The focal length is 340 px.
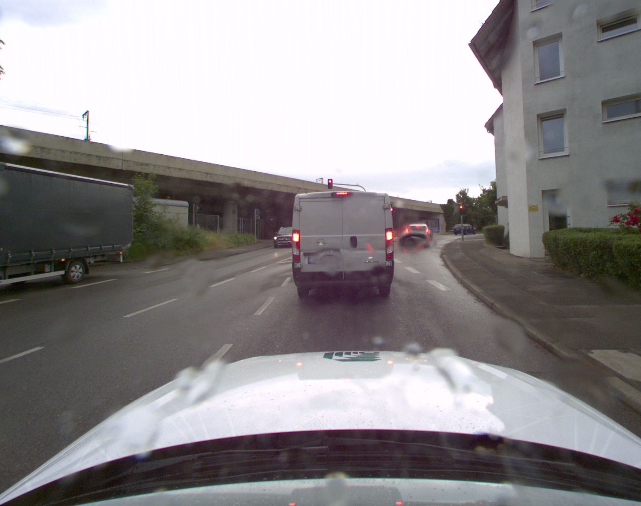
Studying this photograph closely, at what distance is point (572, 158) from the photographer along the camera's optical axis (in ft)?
35.2

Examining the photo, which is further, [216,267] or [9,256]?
[216,267]

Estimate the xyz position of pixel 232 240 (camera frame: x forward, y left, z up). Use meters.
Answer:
(27.17, 6.69, 1.04)

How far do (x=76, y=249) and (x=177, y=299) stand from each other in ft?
17.6

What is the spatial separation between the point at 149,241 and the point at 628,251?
742 inches

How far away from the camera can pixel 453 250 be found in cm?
1708

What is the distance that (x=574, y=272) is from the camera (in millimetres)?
8509

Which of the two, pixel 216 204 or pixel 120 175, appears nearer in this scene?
pixel 120 175

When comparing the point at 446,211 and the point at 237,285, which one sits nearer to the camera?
the point at 237,285

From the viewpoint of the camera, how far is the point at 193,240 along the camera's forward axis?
20.5 metres

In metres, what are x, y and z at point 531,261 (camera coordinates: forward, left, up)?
(11.22, -7.22, -0.27)

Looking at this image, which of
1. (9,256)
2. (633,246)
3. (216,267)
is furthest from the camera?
(216,267)

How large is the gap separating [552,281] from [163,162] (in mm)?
29765

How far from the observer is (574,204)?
1080 cm

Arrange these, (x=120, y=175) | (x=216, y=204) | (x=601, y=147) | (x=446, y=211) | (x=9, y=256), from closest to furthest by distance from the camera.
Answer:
(x=9, y=256), (x=601, y=147), (x=120, y=175), (x=216, y=204), (x=446, y=211)

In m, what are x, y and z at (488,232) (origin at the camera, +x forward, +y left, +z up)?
(20.13, -10.32, 1.27)

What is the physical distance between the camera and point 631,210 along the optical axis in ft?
23.2

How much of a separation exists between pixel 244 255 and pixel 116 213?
8.47 m

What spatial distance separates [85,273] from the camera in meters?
11.7

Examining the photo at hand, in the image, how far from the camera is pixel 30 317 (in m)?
6.65

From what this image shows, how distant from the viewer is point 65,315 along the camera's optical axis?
681 centimetres

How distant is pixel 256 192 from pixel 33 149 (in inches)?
761

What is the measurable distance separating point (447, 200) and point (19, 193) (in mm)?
72547
